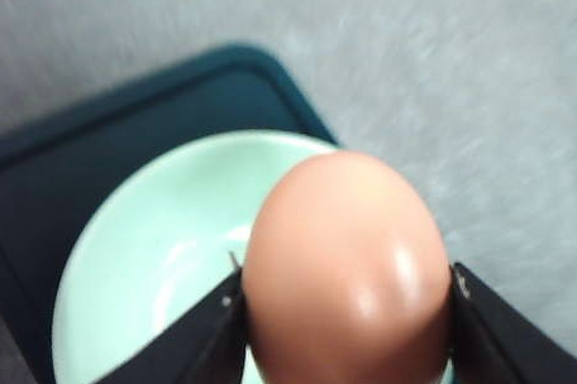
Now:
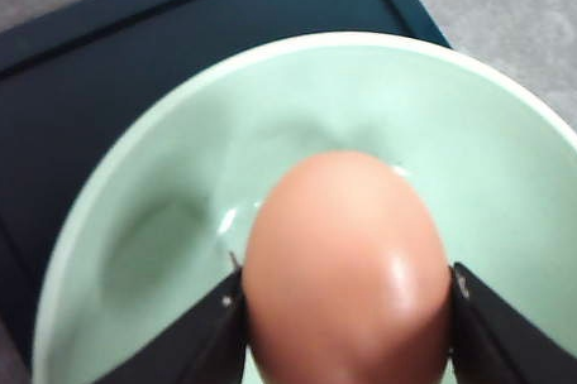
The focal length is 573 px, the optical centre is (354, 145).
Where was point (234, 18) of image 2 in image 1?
[177, 117]
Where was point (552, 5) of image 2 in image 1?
[407, 103]
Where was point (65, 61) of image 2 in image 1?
[54, 150]
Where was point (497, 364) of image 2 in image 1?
on the gripper
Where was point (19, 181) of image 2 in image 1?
[20, 236]
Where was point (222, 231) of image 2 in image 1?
[167, 267]
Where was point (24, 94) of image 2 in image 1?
[24, 174]
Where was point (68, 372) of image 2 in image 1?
[73, 345]
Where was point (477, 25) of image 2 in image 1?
[353, 119]
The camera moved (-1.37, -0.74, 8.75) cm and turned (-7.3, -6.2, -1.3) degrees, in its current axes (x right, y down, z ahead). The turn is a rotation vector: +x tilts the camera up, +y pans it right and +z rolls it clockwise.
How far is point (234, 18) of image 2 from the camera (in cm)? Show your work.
Same point in image 1: (177, 117)
Lens distortion: small
With the camera's turn undone = (177, 117) rotated by (7.3, 6.2, 1.3) degrees = (242, 41)
Parallax in y = 41 − 18 = 23 px
Pixels from centre = 41 − 145 = -104 px
Depth = (focal length × move down − pixels from centre × move ahead) ÷ parallax = (573 × (-0.74) − (-104) × 8.75) ÷ 23 = (-424.02 − (-910)) ÷ 23 = 485.98 ÷ 23 = 21.1 cm
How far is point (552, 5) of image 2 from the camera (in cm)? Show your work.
Same point in image 1: (407, 103)
Lens distortion: small
With the camera's turn undone = (407, 103) rotated by (7.3, 6.2, 1.3) degrees = (474, 29)
Parallax in x = 474 − 552 = -78 px
Pixels from centre = 474 − 354 = 120 px
Depth = (focal length × move right − pixels from centre × move ahead) ÷ parallax = (573 × (-1.37) − 120 × 8.75) ÷ (-78) = (-785.01 − 1050) ÷ (-78) = -1835.01 ÷ (-78) = 23.5 cm
